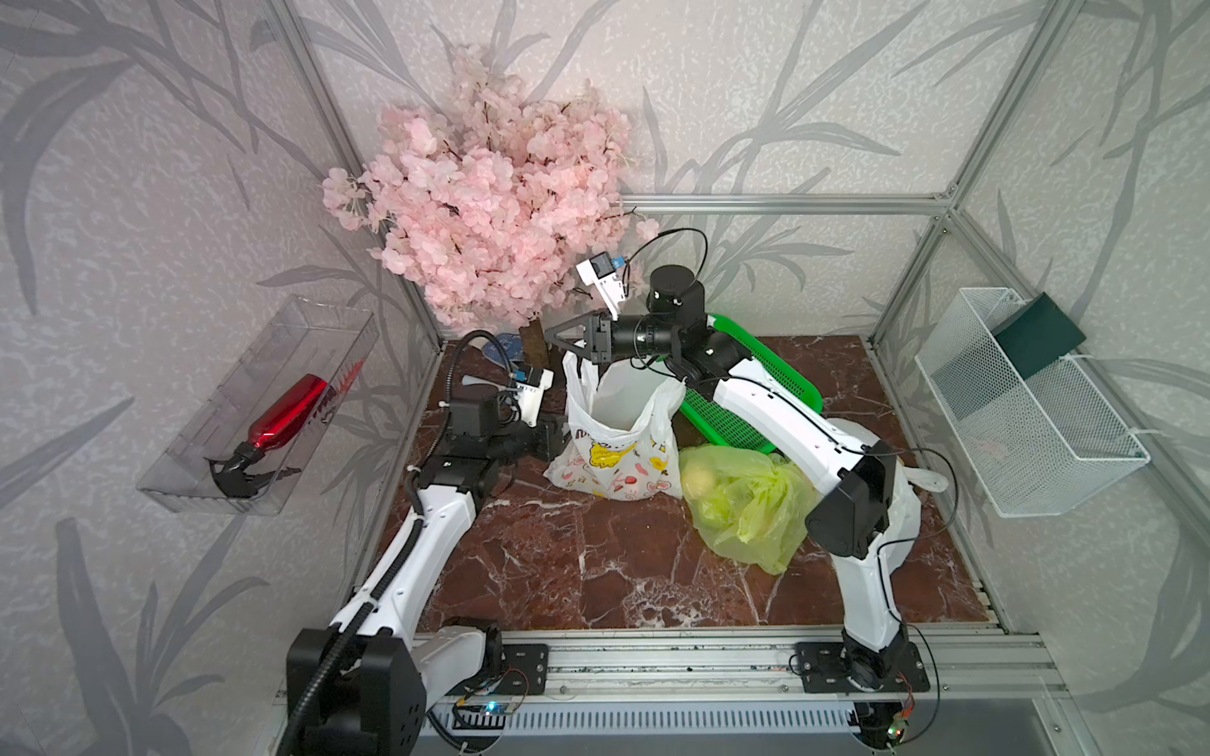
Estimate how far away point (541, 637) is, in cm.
79.3
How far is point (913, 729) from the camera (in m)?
0.703
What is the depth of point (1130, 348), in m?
0.644
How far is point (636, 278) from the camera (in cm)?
86.9
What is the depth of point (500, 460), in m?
0.668
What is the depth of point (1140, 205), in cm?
63.1
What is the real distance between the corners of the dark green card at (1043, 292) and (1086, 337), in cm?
9.5
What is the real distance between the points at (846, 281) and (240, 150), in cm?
119.3
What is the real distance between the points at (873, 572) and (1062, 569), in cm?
42.6
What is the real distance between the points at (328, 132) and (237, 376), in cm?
46.9
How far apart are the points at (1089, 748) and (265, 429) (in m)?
1.273
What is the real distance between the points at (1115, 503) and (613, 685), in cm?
78.7
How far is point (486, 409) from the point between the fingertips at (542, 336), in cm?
12.7
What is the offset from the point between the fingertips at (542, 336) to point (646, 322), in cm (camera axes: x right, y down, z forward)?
14.8, -1.6, -2.6
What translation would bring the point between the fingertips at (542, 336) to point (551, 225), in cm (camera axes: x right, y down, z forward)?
-0.1, -18.4, 7.7
